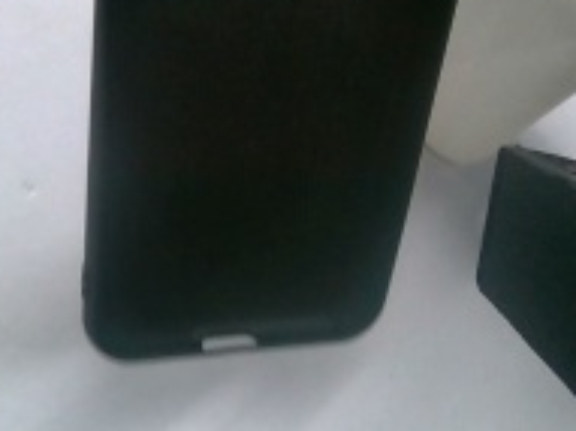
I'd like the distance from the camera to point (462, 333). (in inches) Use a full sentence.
The estimated depth of point (462, 333) from the camera is 10.7 in.
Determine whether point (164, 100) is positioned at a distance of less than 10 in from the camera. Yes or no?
yes
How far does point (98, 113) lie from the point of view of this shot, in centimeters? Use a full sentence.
Relative to the camera, point (98, 113) sits at a depth of 12.7 cm.
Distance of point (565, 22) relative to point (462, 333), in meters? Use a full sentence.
The segment joining point (462, 333) and point (565, 22) has a length of 0.121 m.
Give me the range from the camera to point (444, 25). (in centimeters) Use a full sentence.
In camera coordinates, point (444, 25) has a depth of 15.4 cm.
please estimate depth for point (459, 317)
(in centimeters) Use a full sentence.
The camera sees point (459, 317) at a depth of 27.4 cm.
